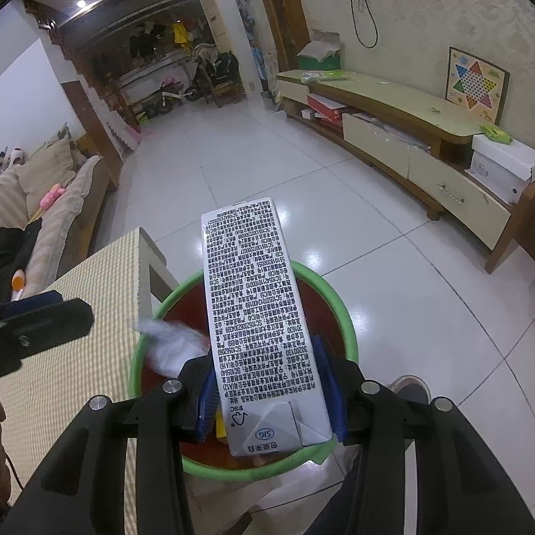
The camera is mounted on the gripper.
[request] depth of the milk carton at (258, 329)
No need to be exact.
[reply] I'd say 0.09 metres.
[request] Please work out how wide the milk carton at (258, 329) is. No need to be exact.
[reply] Around 0.04 metres, I'd say.
